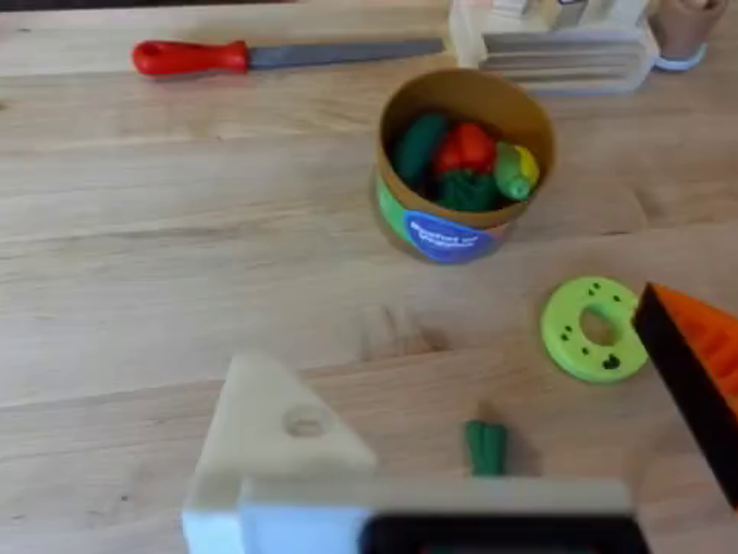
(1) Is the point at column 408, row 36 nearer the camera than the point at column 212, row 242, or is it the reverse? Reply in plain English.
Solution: Looking at the point at column 408, row 36 and the point at column 212, row 242, the camera sits closer to the point at column 212, row 242.
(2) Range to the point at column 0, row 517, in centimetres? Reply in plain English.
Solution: The point at column 0, row 517 has a depth from the camera of 38.0 cm.
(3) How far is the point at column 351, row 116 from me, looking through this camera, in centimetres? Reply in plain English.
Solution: In camera coordinates, the point at column 351, row 116 has a depth of 54.7 cm.
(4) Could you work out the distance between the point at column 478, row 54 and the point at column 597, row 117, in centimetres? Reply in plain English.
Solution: The distance from the point at column 478, row 54 to the point at column 597, row 117 is 14.3 cm.
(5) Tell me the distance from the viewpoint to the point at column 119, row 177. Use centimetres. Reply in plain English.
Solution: The depth of the point at column 119, row 177 is 49.9 cm.
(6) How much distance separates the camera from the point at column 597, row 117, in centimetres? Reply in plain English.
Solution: The camera is separated from the point at column 597, row 117 by 56.9 cm.
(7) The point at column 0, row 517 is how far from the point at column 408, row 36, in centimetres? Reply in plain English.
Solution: Going straight from the point at column 408, row 36 to the point at column 0, row 517 covers 55.7 cm.
